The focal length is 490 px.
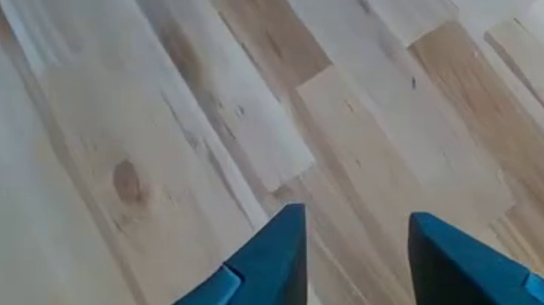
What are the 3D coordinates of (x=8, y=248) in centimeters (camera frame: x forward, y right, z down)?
(33.4, -16.8, 6.2)

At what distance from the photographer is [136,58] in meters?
0.35

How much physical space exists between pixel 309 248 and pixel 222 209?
0.194ft

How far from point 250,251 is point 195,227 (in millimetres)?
233

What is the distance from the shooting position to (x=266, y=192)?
30.5 centimetres

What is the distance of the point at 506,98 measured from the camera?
0.940 ft

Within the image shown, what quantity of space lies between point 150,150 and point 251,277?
26.8cm

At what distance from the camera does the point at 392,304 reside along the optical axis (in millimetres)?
273

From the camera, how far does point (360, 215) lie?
0.29 m

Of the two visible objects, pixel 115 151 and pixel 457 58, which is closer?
pixel 457 58

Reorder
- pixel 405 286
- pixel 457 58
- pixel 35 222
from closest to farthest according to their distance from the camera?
pixel 405 286 → pixel 457 58 → pixel 35 222

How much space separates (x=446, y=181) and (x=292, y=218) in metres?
0.21

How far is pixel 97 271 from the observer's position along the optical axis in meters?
0.32

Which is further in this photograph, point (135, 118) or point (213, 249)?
point (135, 118)

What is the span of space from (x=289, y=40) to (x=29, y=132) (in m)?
0.19

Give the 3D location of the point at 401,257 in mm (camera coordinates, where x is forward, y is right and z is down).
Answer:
(278, 75, 61)

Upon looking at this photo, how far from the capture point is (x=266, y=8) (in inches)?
13.30

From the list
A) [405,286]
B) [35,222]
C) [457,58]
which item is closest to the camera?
[405,286]

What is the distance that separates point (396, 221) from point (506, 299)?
22.4cm

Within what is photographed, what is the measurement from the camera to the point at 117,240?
319 millimetres

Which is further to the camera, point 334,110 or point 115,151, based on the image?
point 115,151

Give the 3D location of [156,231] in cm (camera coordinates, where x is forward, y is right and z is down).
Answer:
(31.5, -7.1, 4.9)

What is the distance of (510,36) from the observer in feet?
0.97
